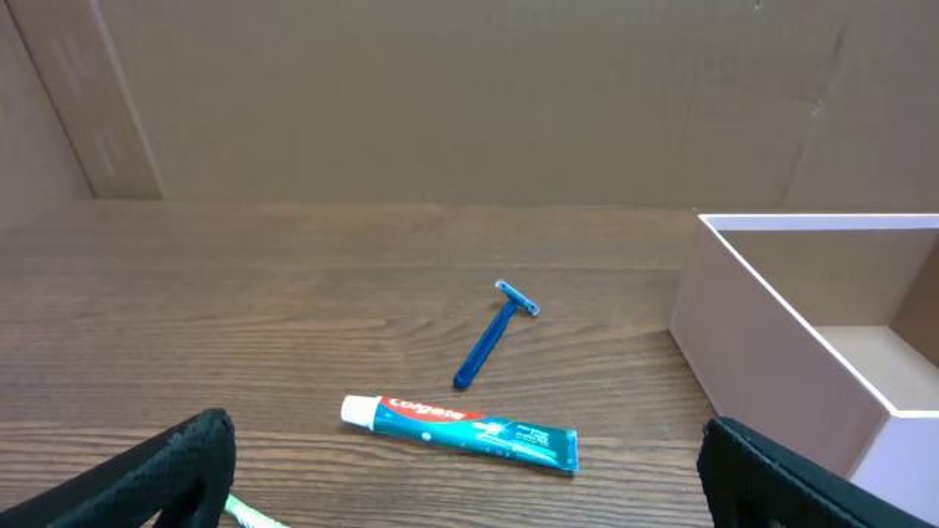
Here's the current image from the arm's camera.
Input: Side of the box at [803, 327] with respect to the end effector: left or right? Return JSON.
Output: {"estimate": "right"}
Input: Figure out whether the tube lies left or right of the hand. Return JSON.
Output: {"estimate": "right"}
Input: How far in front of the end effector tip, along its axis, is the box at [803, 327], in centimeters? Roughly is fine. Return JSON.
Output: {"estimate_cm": 12}
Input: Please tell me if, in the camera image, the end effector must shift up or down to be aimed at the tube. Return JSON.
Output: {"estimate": "down"}
